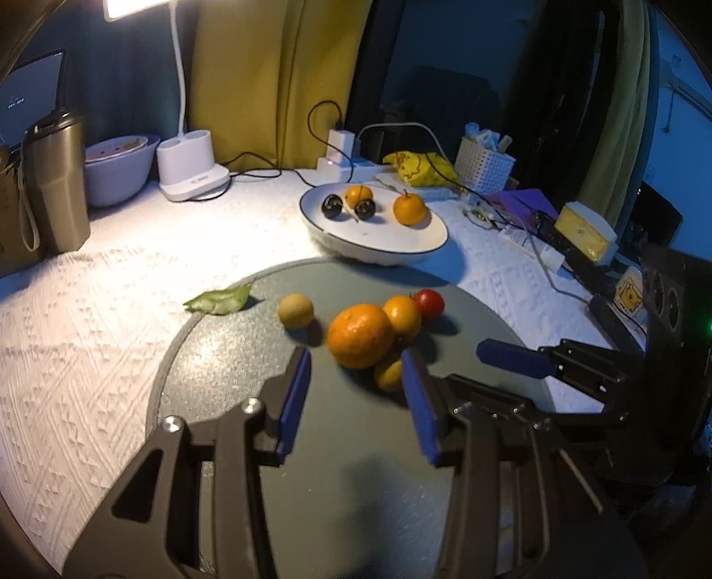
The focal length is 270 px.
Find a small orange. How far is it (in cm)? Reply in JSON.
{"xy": [359, 336], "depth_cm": 16.1}
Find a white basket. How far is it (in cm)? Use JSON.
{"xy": [485, 171], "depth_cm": 47.0}
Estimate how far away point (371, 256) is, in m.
0.248
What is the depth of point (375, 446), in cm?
14.5
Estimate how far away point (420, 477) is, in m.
0.132
